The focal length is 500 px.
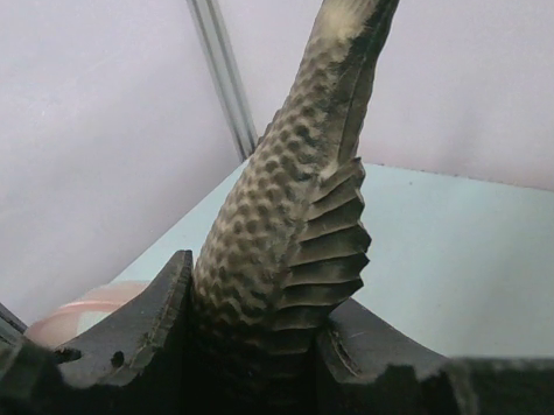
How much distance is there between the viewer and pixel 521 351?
0.436m

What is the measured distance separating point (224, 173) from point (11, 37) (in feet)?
1.339

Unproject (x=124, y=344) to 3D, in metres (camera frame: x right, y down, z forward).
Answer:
(-0.025, 0.022, 0.079)

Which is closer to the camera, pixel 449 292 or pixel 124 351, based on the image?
pixel 124 351

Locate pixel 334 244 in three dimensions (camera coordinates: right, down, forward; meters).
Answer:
(0.010, 0.007, 0.090)

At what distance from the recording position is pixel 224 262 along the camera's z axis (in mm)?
94

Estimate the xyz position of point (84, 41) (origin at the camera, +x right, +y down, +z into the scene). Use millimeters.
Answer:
(-240, -207, 609)

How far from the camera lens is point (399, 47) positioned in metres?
0.607

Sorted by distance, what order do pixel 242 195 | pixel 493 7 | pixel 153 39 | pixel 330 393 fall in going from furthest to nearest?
pixel 153 39, pixel 493 7, pixel 242 195, pixel 330 393

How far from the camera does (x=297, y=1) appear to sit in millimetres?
651

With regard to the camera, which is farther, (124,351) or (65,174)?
(65,174)

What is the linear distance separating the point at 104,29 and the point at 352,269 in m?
0.633

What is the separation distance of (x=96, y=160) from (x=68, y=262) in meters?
0.142

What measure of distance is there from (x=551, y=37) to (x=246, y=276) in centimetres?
53.2

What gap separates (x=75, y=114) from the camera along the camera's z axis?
2.032ft

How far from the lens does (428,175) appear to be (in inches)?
26.41

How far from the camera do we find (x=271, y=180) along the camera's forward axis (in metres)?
0.091

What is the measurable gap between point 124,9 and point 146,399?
26.64 inches

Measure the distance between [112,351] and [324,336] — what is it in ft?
0.116

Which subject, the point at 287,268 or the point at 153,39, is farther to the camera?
the point at 153,39

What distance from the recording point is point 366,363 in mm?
72

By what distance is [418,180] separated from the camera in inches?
26.24

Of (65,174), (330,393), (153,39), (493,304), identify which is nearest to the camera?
(330,393)
